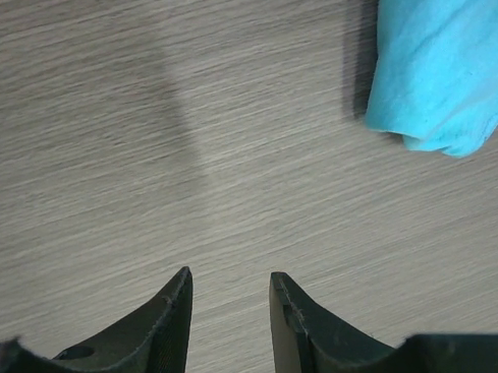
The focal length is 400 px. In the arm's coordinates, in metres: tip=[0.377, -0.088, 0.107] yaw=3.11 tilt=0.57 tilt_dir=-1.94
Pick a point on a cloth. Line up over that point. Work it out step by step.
Cloth: at (466, 49)
Where the gripper would land: (201, 207)
Gap right in the image ≈ 0.126 m
Gap up in the image ≈ 0.085 m
Image right, in the arm's axes = (cos(yaw), sin(yaw)) = (cos(3.11), sin(3.11)) = (-1.000, 0.032)
Image up, in the arm's axes = (-sin(yaw), cos(yaw)) = (-0.032, -1.000)
Move = gap right * image right + gap up * image up = 0.126 * (-1.000, 0.032) + 0.085 * (-0.032, -1.000) = (-0.129, -0.081) m
Goal = tip + move = (0.377, -0.088) + (-0.129, -0.081) = (0.248, -0.169) m
Distance to move = sqrt((-0.129)^2 + (-0.081)^2) = 0.152 m
Lined up already (within 0.02 m)? 0.152 >= 0.02, so no
